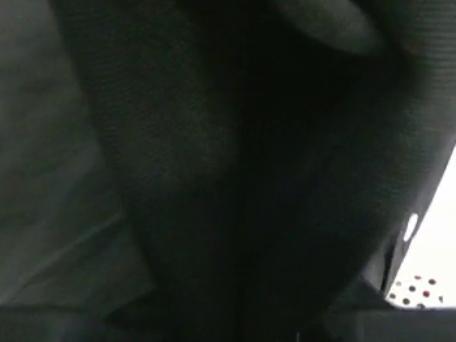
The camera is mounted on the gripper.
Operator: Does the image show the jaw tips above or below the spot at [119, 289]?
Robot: Above.
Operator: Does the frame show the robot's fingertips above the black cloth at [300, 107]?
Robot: No.
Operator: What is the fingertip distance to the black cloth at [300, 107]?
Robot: 7.8 centimeters.
